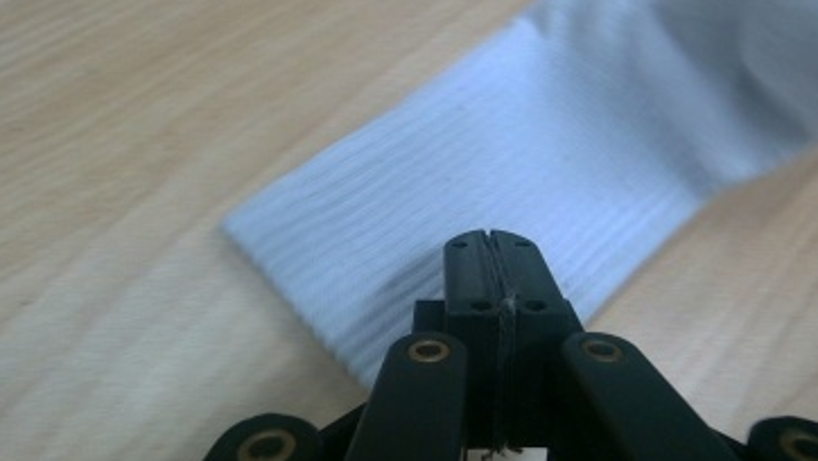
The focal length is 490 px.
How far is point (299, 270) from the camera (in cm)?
11.3
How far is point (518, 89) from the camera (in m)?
0.135
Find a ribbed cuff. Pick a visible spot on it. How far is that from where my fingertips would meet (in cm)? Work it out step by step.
Where the fingertips would meet: at (482, 290), depth ≈ 11.4 cm
Ribbed cuff: at (493, 157), depth ≈ 12.7 cm
Forward = object depth - fingertip depth = 12.7 - 11.4 = 1.3 cm
Right of the fingertips ≈ 0.4 cm
Down from the fingertips ≈ -3.4 cm
Total distance = √(forward² + right² + down²) = √(1.3² + 0.4² + (-3.4)²) = 3.7 cm
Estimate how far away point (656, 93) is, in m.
0.137
